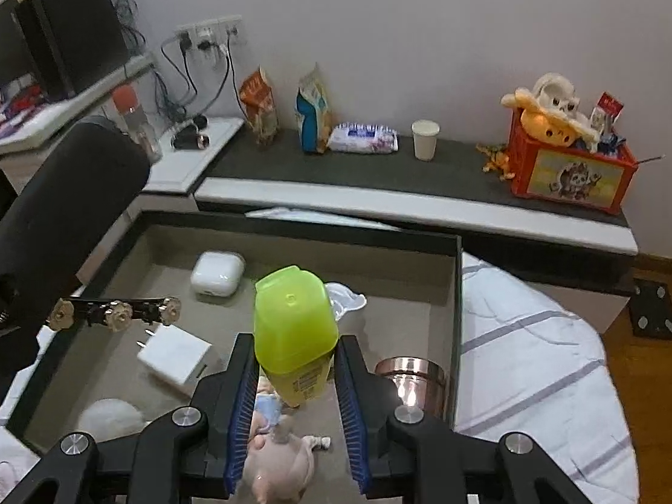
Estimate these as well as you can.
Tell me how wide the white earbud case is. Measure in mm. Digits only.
42
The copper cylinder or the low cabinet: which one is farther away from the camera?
low cabinet
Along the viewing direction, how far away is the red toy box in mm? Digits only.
707
